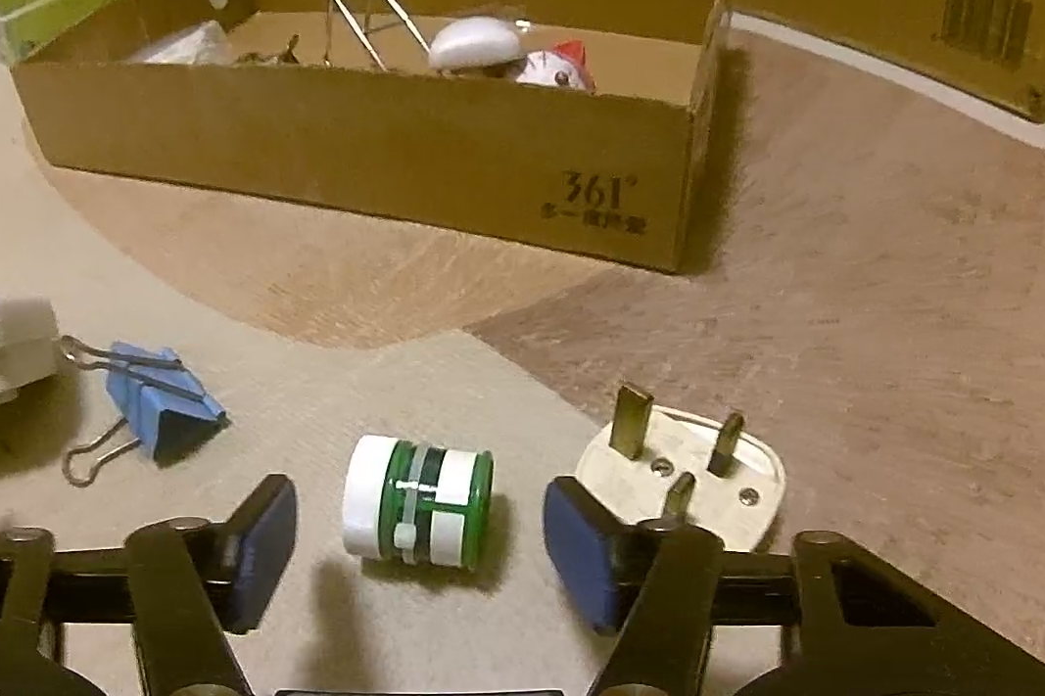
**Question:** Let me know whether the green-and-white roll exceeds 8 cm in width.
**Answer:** No

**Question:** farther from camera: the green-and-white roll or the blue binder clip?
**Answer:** That's the blue binder clip.

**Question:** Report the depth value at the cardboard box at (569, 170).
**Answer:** Around 24.2 cm.

